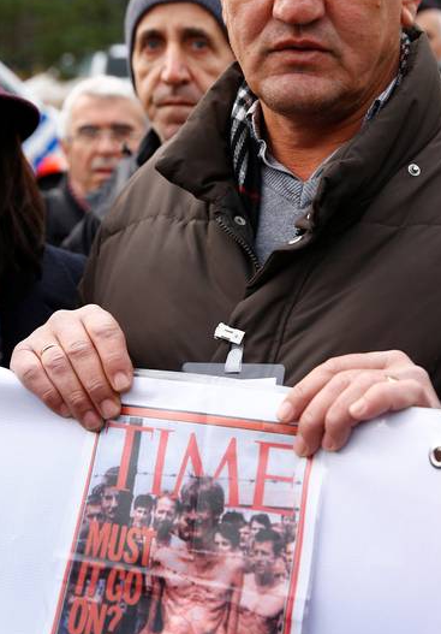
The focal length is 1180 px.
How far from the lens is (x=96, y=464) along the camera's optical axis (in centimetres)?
188

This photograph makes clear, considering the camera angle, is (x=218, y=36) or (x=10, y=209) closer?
(x=10, y=209)

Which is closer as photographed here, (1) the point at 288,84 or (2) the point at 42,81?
(1) the point at 288,84

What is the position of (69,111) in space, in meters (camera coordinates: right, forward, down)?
(-0.75, 5.91, -1.02)

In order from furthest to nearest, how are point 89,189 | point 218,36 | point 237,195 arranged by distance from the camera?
point 89,189, point 218,36, point 237,195

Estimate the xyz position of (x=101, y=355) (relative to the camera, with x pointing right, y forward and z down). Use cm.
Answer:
(-19, 188, 6)

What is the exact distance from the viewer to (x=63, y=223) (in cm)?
507

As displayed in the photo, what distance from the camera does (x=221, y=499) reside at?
177 centimetres

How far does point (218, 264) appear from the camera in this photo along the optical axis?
2135mm

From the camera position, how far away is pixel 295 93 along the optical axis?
204 centimetres

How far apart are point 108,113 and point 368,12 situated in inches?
148

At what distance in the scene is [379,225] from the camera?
6.48 feet

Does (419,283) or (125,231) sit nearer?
(419,283)

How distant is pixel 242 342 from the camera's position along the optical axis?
1.98 meters

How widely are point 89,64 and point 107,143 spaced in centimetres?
1622

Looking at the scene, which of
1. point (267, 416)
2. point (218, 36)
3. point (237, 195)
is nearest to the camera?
point (267, 416)

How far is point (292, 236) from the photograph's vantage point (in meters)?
2.13

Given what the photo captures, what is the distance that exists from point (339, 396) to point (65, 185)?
3.90 meters

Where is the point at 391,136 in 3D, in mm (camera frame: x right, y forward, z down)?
(287, 1977, -303)

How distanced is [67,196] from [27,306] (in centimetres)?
271

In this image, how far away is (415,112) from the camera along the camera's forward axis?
6.63 ft

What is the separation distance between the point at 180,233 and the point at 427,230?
0.51 m

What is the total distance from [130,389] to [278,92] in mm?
586
